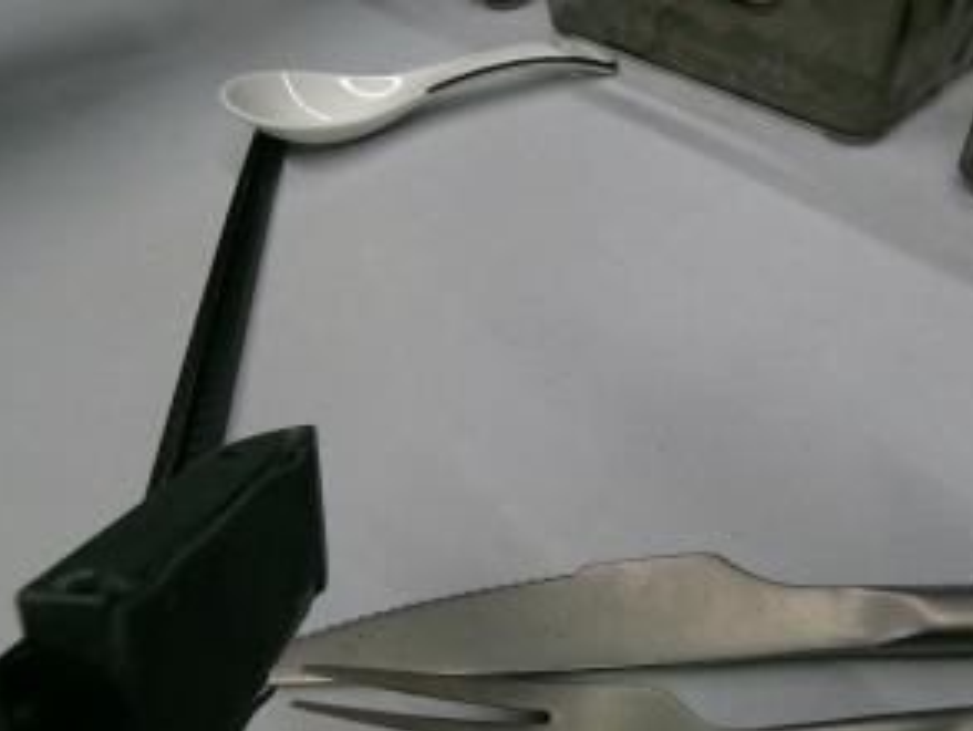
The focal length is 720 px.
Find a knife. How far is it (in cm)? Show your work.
Position in the image: (665, 609)
Endpoints: (648, 560), (652, 663)
Size in pixels = sqrt((652 - 648)**2 + (663 - 560)**2) = 103 px
Physical size ~ 1.9 cm
Depth = focal length * physical size / size in pixels = 720 * 1.9 / 103 = 13.3 cm
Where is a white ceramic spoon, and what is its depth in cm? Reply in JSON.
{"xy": [307, 107], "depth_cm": 24.9}
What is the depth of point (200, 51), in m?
0.33
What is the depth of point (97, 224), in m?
0.24
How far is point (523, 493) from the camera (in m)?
0.15
